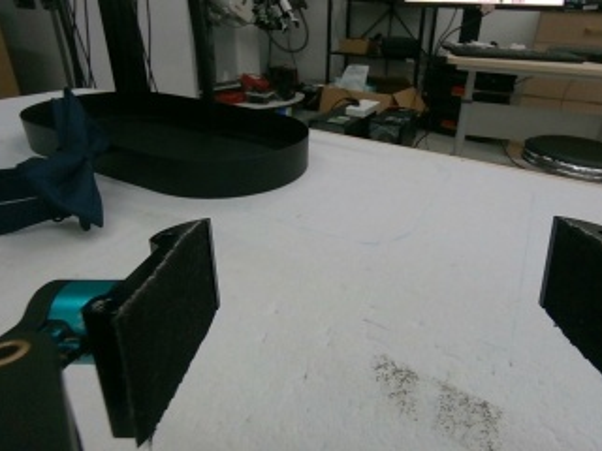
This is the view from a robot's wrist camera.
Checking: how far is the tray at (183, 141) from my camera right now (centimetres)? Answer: 43.1cm
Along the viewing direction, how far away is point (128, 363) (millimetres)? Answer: 63mm
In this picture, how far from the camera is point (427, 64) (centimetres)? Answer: 264.8cm
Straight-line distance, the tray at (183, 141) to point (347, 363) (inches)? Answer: 12.9in
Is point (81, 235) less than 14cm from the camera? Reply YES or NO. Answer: NO
